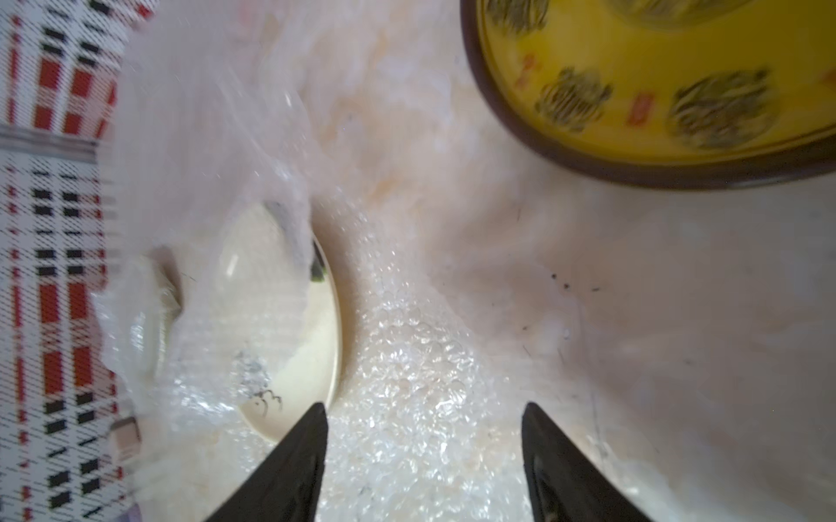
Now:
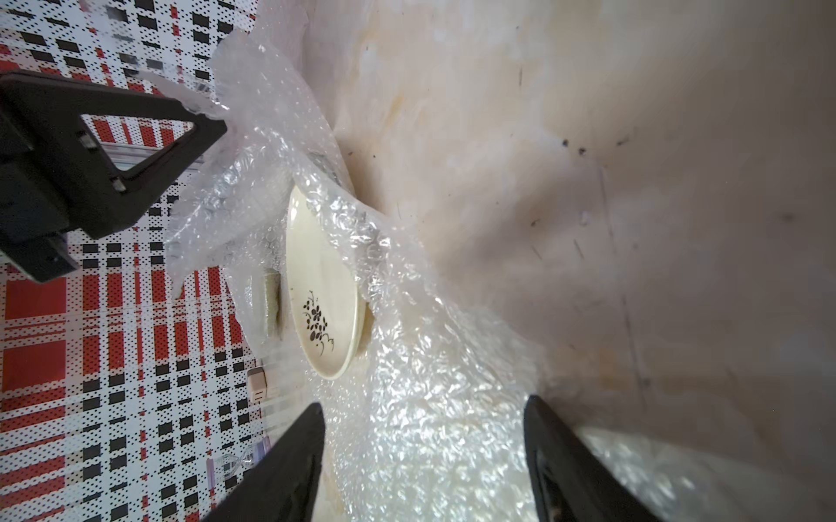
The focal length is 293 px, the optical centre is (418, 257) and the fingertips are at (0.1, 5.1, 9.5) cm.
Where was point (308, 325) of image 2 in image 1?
[242, 380]
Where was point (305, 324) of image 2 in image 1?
[235, 378]
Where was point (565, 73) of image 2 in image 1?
[556, 226]
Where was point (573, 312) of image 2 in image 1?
[554, 399]
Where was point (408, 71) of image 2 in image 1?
[402, 161]
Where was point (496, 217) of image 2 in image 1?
[491, 315]
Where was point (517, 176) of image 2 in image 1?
[512, 288]
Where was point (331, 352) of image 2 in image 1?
[278, 411]
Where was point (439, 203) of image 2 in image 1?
[434, 290]
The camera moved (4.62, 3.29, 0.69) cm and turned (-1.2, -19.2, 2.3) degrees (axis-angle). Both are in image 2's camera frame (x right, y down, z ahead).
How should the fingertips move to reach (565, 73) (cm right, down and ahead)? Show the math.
Same point in image 1: (556, 226)
Lens distortion: small
Without the rotation = (556, 226) rotated by (1.2, 19.2, -2.3) degrees = (704, 201)
Shift in x = 704 - 565 = 139 px
Pixels from centre = 704 - 418 = 286 px
Depth = (focal length * move right - pixels from centre * move ahead) / shift = (293 * 4.62 - 286 * 0.69) / 139 = (1353.66 - 197.34) / 139 = 1156.32 / 139 = 8.3 cm
Right of the camera ≈ 4.1 cm
Down from the camera ≈ -4.8 cm
Offset = (right, down, depth) - fingertips = (4.1, -4.8, 8.3) - (0.1, 5.1, 9.5) = (4.0, -9.9, -1.2) cm
If I closed now, would that point be between the fingertips? no
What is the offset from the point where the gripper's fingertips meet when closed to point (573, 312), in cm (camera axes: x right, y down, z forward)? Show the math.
Same point in image 1: (554, 399)
Lens distortion: small
Without the rotation = (554, 399) rotated by (1.2, 19.2, -2.3) degrees = (707, 419)
Shift in x = 707 - 573 = 134 px
Pixels from centre = 707 - 418 = 289 px
Depth = (focal length * move right - pixels from centre * move ahead) / shift = (293 * 4.62 - 289 * 0.69) / 134 = (1353.66 - 199.41) / 134 = 1154.25 / 134 = 8.6 cm
Right of the camera = (x - centre x) * depth / focal length = (573 - 418) * 8.6 / 293 = 4.5 cm
Down from the camera = (y - centre y) * depth / focal length = (312 - 257) * 8.6 / 293 = 1.6 cm
Offset = (right, down, depth) - fingertips = (4.5, 1.6, 8.6) - (0.1, 5.1, 9.5) = (4.4, -3.5, -0.9) cm
If I closed now, would that point be between the fingertips? no
